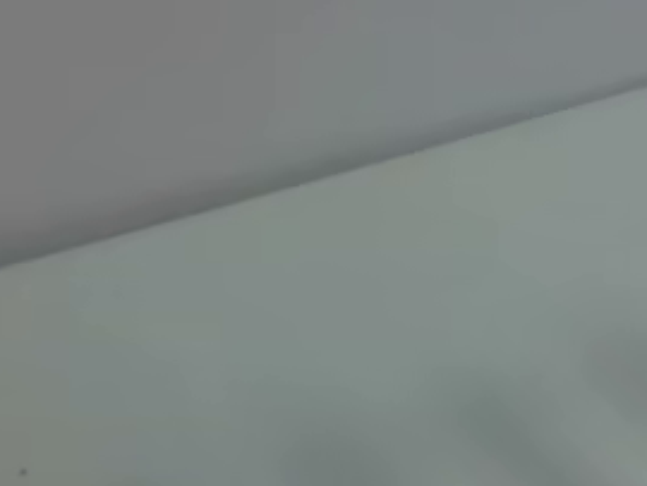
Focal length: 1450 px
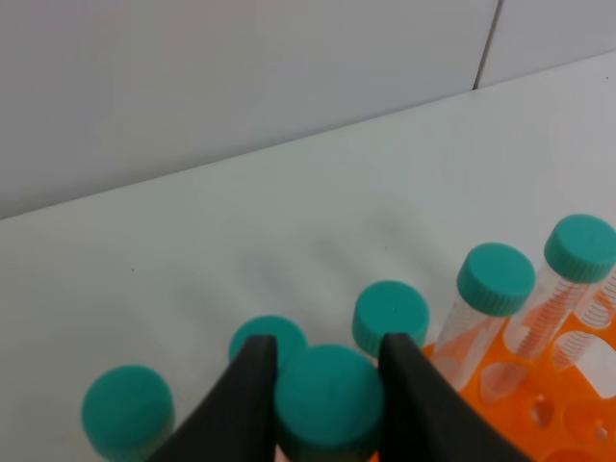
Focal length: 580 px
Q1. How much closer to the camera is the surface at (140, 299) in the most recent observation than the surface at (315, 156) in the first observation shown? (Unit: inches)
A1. 4.4 inches

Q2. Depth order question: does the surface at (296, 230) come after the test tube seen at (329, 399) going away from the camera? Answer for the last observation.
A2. Yep

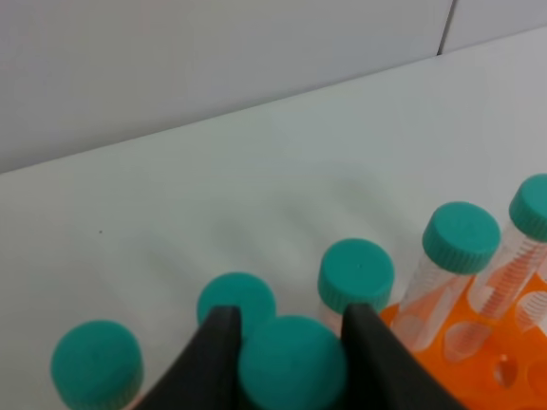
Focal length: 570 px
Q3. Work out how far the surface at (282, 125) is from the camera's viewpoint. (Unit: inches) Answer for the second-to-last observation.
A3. 15.9 inches

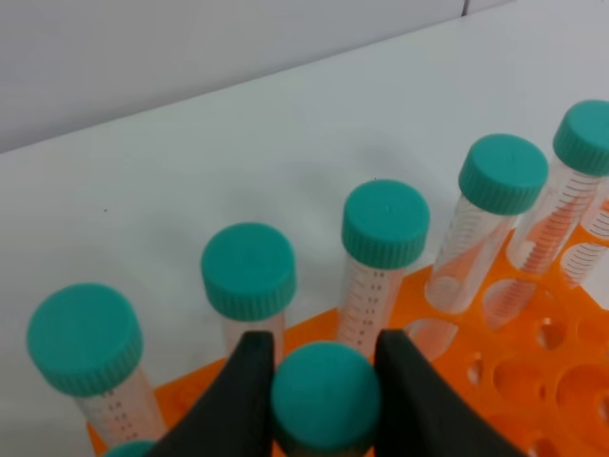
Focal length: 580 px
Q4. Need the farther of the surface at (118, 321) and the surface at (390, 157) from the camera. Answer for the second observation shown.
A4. The surface at (390, 157)

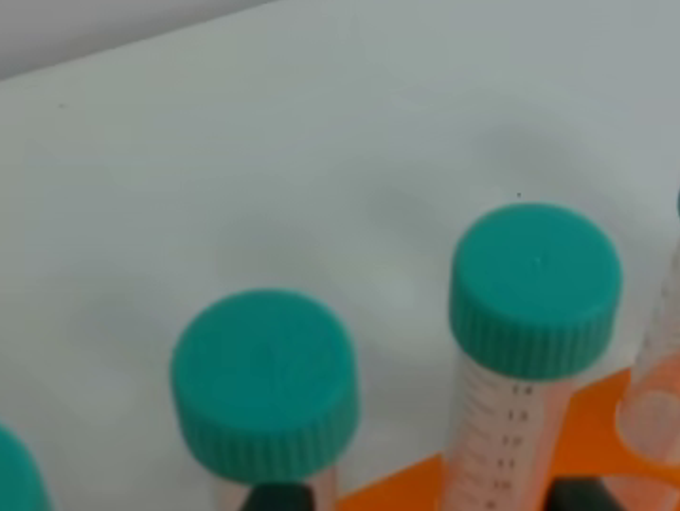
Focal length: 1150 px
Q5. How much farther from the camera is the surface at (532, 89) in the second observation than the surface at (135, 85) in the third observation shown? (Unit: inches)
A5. 4.6 inches

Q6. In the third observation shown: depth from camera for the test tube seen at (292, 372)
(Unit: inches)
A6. 4.0 inches

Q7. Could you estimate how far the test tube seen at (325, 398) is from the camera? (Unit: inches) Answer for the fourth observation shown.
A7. 4.0 inches

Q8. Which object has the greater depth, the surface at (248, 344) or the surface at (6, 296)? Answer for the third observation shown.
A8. The surface at (6, 296)

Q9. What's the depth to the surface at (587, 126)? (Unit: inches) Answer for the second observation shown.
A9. 17.5 inches

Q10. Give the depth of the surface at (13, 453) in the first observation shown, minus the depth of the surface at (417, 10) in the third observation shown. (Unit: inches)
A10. -3.3 inches

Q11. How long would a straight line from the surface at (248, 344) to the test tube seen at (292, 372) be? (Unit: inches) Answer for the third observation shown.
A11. 0.4 inches

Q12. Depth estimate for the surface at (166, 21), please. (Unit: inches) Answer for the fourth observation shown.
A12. 12.8 inches

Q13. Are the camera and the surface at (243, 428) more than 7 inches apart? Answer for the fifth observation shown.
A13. Nope

